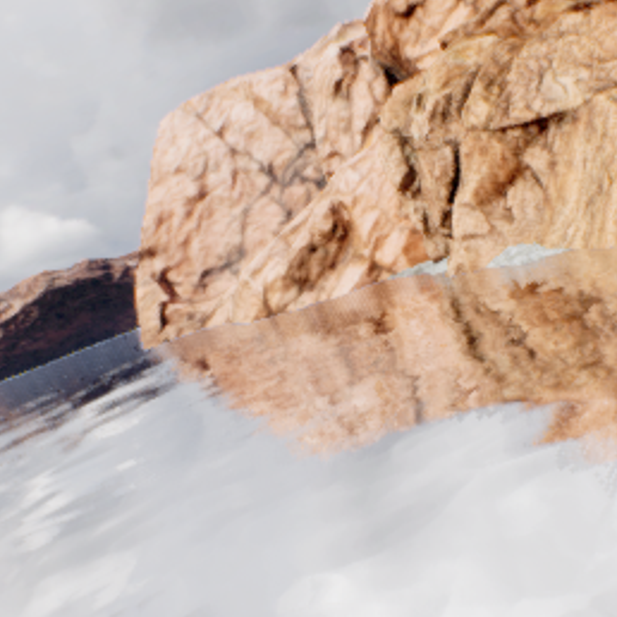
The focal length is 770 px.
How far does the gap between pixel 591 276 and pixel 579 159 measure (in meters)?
14.6

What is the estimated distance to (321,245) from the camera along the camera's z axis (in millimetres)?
70010

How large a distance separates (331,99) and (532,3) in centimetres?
2593

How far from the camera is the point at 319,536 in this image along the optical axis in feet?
55.1

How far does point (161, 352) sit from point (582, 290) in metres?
52.3

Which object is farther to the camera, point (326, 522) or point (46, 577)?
point (46, 577)

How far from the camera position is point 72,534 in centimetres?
2448

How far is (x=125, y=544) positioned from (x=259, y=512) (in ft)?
14.5

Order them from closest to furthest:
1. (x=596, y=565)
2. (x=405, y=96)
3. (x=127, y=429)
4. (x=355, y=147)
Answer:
(x=596, y=565), (x=127, y=429), (x=405, y=96), (x=355, y=147)

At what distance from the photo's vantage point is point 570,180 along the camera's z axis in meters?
45.7

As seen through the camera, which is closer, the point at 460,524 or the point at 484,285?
the point at 460,524

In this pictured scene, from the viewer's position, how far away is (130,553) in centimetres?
2053

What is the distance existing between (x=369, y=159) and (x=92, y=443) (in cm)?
4267

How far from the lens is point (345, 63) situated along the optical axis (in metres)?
79.9

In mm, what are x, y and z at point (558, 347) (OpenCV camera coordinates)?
(8137, 1331, 24388)

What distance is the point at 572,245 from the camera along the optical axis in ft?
142

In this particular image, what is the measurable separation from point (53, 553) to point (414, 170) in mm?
41214

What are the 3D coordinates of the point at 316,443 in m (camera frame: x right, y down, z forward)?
(0.31, 4.34, 24.11)

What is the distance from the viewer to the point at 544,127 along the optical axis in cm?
4990

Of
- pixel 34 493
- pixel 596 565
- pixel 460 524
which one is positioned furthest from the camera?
pixel 34 493

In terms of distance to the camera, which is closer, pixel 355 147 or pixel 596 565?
pixel 596 565

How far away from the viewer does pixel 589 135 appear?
45437mm

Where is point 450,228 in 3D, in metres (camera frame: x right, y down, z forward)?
(10.43, -5.68, 55.44)
